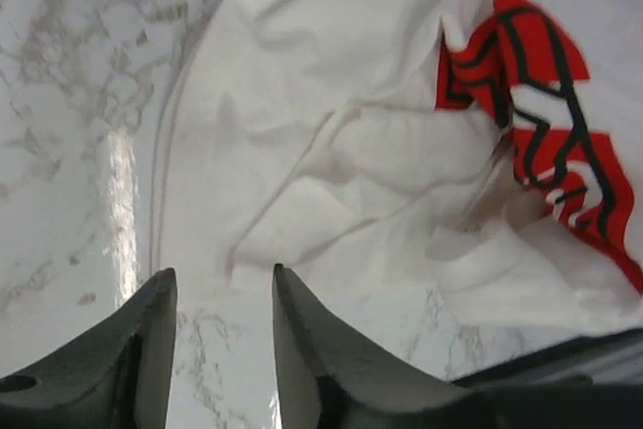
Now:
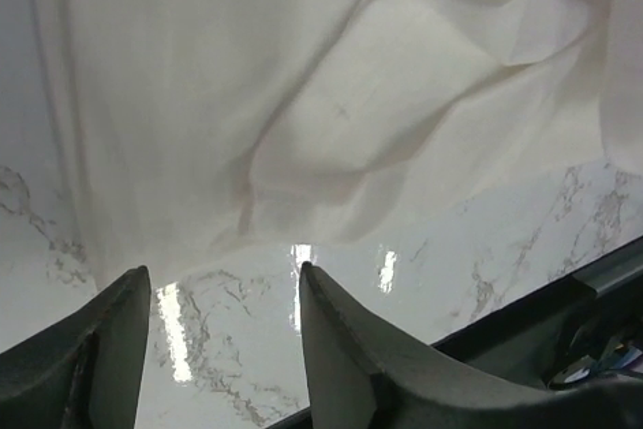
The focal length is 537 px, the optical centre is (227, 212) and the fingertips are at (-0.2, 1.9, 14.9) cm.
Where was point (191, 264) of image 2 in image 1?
[202, 300]
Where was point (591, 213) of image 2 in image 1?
[456, 332]
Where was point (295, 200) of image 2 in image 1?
[257, 275]
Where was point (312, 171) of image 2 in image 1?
[266, 260]
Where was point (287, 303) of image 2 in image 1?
[251, 350]
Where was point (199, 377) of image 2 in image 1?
[197, 391]
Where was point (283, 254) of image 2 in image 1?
[250, 313]
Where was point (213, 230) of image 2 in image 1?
[214, 286]
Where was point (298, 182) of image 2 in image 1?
[259, 265]
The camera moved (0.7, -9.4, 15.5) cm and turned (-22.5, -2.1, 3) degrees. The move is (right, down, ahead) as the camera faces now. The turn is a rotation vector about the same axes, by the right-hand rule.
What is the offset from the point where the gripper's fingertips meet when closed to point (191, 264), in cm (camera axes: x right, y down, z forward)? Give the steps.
In image 1: (202, 300)
Lens distortion: small
With the camera's turn undone = (202, 300) rotated by (22.5, 2.1, -3) degrees = (221, 87)
Disparity in y = 87 - 264 = -177 px
Pixels from centre = 87 - 212 = -125 px
Depth = (focal length * move down - pixels from centre * move ahead) / disparity = (537 * (-9.4) - (-125) * 15.5) / (-177) = (-5047.8 - (-1937.5)) / (-177) = -3110.3 / (-177) = 17.6 cm
Right of the camera = (x - centre x) * depth / focal length = (191 - 227) * 17.6 / 537 = -1.2 cm
Down from the camera = (y - centre y) * depth / focal length = (264 - 212) * 17.6 / 537 = 1.7 cm
From the fingertips = (right, down, depth) - fingertips = (-1.2, 1.7, 17.6) - (-0.2, 1.9, 14.9) = (-1.0, -0.2, 2.7) cm
Between the fingers? no
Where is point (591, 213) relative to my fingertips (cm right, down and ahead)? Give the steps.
In image 1: (456, 332)
Lens distortion: small
With the camera's turn undone = (456, 332) rotated by (22.5, 2.1, -3) degrees = (479, 106)
Disparity in x = 479 - 591 = -112 px
Pixels from centre = 479 - 227 = 252 px
Depth = (focal length * move right - pixels from centre * move ahead) / disparity = (537 * 0.7 - 252 * 15.5) / (-112) = (375.9 - 3906) / (-112) = -3530.1 / (-112) = 31.5 cm
Right of the camera ~ 21.7 cm
Down from the camera ~ 0.1 cm
From the fingertips = (right, down, depth) - fingertips = (21.7, 0.1, 31.5) - (-0.2, 1.9, 14.9) = (21.9, -1.8, 16.6) cm
Between the fingers? no
